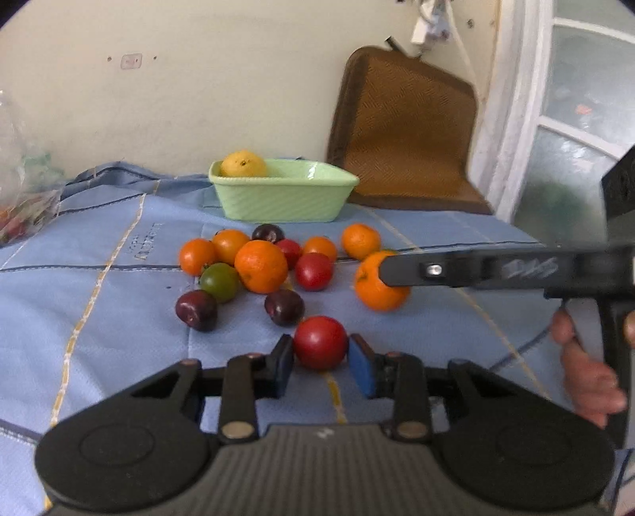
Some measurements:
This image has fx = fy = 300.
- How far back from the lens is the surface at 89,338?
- The z-distance from the camera to the surface at 89,338 is 140 mm.
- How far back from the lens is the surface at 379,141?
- The z-distance from the camera to the surface at 379,141 is 504 mm.
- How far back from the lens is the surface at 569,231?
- The z-distance from the camera to the surface at 569,231 is 468 mm.
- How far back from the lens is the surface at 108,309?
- The z-distance from the camera to the surface at 108,309 is 166 mm.
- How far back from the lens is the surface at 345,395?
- The z-distance from the camera to the surface at 345,395 is 147 mm.
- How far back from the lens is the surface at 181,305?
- The z-distance from the camera to the surface at 181,305 is 163 mm.
